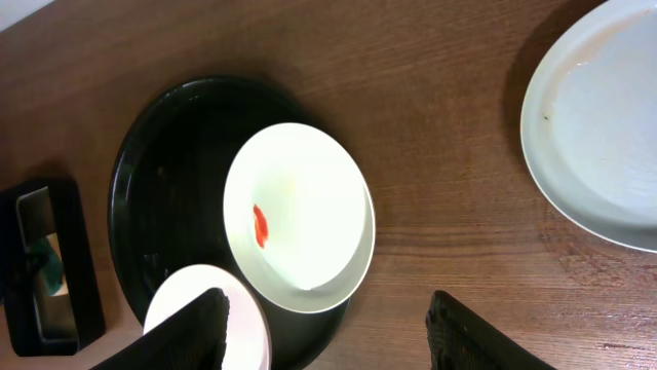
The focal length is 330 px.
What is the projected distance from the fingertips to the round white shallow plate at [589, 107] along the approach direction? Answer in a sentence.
The gripper's remaining advance to be level with the round white shallow plate at [589, 107] is 187 mm.

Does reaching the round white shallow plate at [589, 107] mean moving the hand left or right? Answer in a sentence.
For alignment with the round white shallow plate at [589, 107], the direction of travel is right.

